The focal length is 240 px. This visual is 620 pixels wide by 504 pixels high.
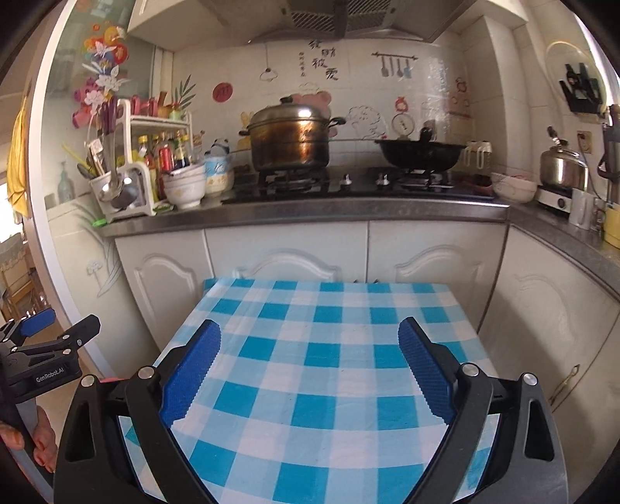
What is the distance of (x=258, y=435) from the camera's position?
23.5 cm

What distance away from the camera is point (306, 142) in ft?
2.057

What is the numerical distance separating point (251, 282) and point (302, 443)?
17.12 inches

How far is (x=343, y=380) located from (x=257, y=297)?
292mm

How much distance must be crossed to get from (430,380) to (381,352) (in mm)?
321

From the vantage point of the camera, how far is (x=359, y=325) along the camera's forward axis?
1.432 ft

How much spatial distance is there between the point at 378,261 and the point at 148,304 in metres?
0.784

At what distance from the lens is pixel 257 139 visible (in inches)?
25.18

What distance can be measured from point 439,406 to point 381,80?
44.22 inches

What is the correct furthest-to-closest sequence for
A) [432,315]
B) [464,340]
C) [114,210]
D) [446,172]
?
[446,172], [114,210], [432,315], [464,340]

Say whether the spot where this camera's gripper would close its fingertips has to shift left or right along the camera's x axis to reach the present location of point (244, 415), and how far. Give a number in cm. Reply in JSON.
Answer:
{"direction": "left", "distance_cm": 9.3}

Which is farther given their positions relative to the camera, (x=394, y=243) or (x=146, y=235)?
(x=146, y=235)

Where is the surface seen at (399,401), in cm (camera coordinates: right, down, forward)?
(12.4, 20.3, 27.5)

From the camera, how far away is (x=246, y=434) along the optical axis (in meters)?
0.236

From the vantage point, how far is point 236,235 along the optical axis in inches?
22.49

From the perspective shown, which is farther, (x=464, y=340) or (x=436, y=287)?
(x=436, y=287)

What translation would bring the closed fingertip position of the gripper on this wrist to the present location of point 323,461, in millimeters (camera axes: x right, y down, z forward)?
(12, 203, 73)

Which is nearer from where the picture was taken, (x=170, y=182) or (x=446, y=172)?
(x=170, y=182)

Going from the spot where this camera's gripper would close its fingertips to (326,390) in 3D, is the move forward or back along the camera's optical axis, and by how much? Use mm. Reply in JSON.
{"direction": "forward", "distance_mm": 176}

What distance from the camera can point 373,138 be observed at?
0.909 meters

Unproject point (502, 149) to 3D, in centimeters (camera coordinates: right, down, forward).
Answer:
(75.4, -42.6, 64.4)

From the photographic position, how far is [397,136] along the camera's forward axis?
0.893m

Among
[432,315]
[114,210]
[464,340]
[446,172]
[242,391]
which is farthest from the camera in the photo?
[446,172]

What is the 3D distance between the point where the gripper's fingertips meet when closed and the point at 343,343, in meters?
0.295

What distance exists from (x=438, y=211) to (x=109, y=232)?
967 mm

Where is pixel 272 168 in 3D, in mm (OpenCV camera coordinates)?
(-116, -258, 660)

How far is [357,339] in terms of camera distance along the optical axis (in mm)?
401
